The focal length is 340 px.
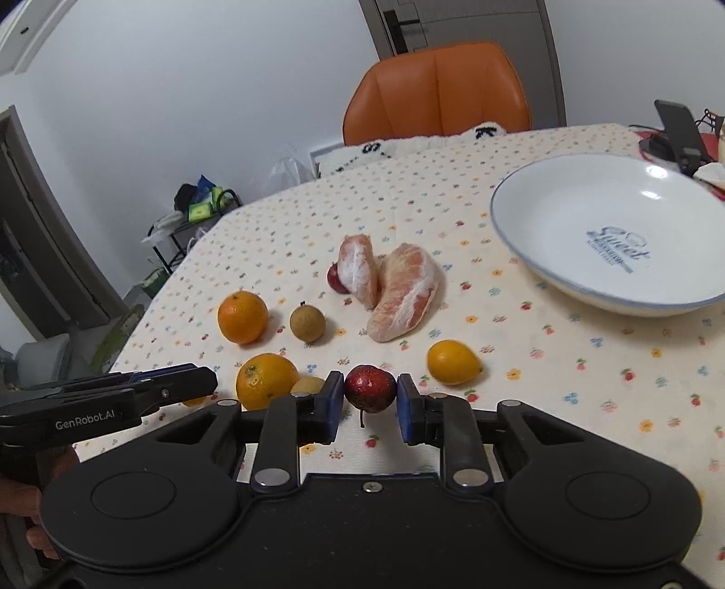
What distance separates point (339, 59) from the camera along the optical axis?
1.323 m

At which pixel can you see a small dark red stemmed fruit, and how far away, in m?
(369, 394), 0.140 m

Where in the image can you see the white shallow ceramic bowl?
(567,277)

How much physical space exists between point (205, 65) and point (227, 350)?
1805 millimetres

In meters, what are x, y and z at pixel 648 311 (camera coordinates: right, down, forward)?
(0.138, 0.006, 0.127)

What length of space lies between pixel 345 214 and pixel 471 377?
269 millimetres

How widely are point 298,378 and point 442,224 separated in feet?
0.616

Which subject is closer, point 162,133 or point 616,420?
point 616,420

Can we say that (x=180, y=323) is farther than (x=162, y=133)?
No

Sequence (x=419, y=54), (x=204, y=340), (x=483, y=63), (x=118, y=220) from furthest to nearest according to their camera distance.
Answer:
(x=118, y=220) → (x=419, y=54) → (x=483, y=63) → (x=204, y=340)

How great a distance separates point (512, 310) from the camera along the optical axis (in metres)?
0.201

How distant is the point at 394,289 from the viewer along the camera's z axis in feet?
0.740

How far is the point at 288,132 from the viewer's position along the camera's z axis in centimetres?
157.7

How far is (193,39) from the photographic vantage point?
1187 millimetres

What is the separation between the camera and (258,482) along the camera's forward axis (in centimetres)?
5.4

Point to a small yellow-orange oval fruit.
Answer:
(453, 363)

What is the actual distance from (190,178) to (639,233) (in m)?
2.123

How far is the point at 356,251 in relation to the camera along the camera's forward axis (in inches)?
9.50

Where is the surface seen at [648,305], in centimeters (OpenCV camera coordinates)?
(13.3, 0.3, 12.4)

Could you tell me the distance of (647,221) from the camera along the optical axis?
0.673 ft
